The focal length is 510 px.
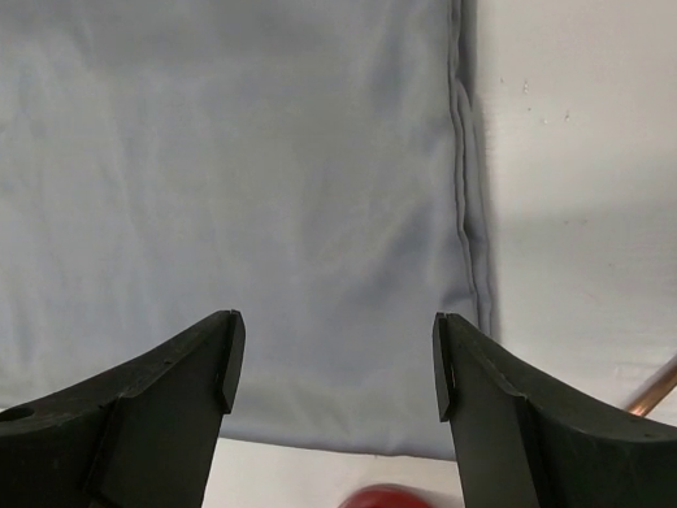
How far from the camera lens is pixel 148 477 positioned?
9.1 centimetres

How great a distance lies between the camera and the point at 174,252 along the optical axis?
31.8 centimetres

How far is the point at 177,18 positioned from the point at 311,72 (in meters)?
0.084

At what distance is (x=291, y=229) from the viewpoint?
0.930ft

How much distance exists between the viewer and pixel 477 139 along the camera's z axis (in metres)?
0.236

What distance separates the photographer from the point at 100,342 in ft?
1.193

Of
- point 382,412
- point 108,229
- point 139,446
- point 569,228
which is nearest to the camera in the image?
point 139,446

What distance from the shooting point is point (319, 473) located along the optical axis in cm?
31.7

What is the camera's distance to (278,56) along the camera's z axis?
0.865 feet

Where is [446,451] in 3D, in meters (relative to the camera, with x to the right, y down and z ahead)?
(0.059, 0.109, 0.277)

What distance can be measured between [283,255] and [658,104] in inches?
7.61

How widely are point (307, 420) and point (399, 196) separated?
0.488 ft

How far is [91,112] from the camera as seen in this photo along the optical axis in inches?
12.51

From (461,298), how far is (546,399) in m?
0.170

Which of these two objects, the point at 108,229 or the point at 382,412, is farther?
the point at 108,229

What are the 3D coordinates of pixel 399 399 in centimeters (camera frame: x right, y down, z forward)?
(3.4, 8.1, 28.2)

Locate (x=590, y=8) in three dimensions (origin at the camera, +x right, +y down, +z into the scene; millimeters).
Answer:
(105, -102, 207)

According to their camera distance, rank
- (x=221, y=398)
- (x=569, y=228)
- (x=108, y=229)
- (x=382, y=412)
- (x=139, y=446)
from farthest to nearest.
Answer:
(x=108, y=229) → (x=382, y=412) → (x=569, y=228) → (x=221, y=398) → (x=139, y=446)

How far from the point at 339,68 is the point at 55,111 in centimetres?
19.7

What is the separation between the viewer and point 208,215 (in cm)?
30.2

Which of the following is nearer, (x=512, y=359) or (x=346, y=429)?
(x=512, y=359)

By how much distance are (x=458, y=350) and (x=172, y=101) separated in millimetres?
237

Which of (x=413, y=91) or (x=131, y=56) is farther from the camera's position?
(x=131, y=56)
